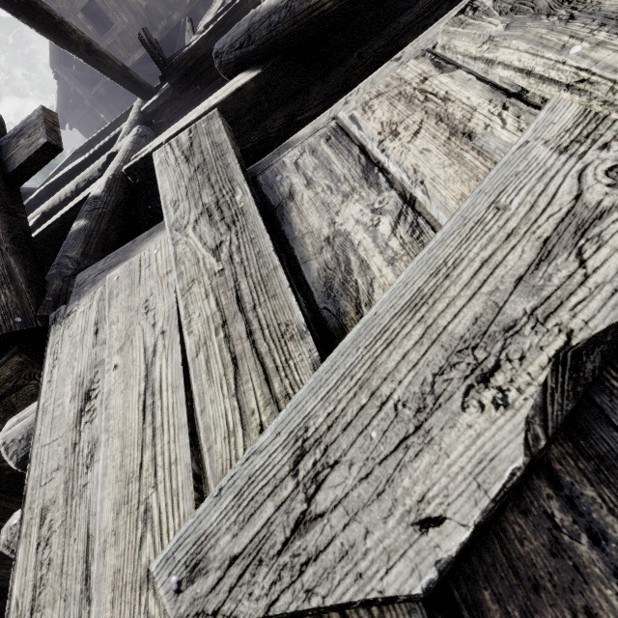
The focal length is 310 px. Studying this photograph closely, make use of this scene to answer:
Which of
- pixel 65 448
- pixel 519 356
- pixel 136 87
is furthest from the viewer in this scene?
pixel 136 87

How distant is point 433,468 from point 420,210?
2.63ft

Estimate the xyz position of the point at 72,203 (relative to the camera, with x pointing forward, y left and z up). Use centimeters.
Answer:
(381, 291, 130)

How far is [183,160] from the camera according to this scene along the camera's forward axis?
1.70 m

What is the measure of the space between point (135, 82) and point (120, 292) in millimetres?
8018

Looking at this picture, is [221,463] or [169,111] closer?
[221,463]

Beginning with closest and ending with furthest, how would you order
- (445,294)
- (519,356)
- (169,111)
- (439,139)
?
(519,356), (445,294), (439,139), (169,111)

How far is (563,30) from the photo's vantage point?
0.97 metres

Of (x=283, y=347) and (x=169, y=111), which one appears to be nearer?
(x=283, y=347)

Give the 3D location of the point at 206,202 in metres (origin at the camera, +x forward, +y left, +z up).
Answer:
(1.50, 0.50, 0.52)

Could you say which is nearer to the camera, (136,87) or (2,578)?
(2,578)

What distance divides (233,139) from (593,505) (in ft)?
6.67

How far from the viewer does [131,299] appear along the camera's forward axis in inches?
60.9

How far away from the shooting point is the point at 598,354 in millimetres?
640

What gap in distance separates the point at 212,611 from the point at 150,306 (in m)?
1.15

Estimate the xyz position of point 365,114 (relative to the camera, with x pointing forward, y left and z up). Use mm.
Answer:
(1411, -258, 889)

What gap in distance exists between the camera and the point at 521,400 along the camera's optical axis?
623 millimetres

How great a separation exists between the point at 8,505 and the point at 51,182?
21.9ft

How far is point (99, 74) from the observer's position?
66.2ft

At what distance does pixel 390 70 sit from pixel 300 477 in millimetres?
1906

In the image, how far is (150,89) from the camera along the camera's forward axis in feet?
24.9

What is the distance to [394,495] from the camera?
2.16ft

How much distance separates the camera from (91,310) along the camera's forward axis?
1.71 meters
